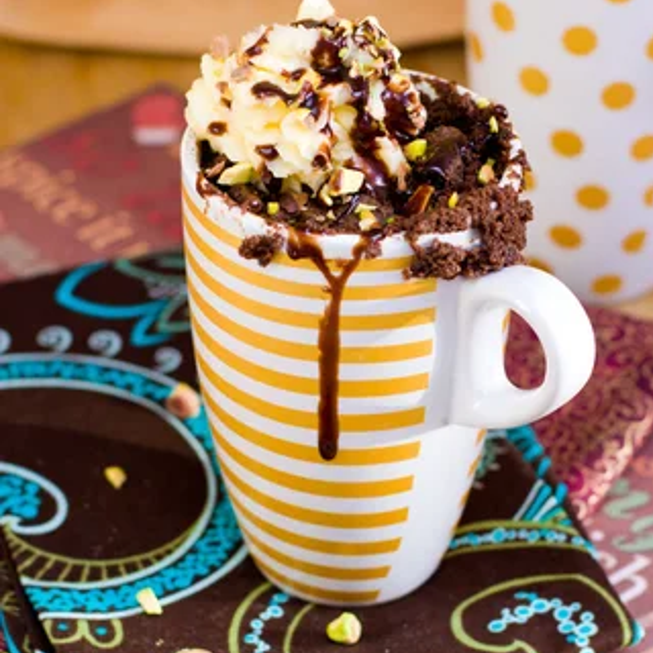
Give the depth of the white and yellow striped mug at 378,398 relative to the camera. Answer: 0.565 m
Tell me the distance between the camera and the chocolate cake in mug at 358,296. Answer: 0.550 m
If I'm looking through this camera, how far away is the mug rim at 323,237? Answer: 0.544 m
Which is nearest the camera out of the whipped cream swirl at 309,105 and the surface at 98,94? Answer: the whipped cream swirl at 309,105
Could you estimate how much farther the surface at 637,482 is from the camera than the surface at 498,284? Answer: 0.122 m
